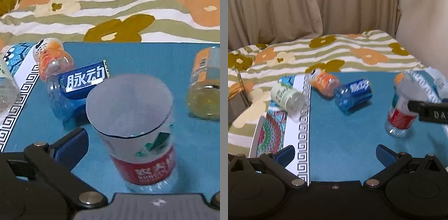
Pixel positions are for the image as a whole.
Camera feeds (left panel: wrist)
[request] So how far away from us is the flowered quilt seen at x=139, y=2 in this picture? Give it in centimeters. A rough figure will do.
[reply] 81 centimeters
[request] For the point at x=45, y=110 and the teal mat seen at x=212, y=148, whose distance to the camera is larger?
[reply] The point at x=45, y=110
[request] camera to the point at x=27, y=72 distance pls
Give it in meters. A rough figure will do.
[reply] 0.42 meters
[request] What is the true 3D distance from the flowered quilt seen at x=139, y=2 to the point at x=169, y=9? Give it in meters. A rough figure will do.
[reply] 0.15 meters
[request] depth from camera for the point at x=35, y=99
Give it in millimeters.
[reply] 372 millimeters
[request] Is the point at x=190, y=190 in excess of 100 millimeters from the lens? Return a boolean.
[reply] True
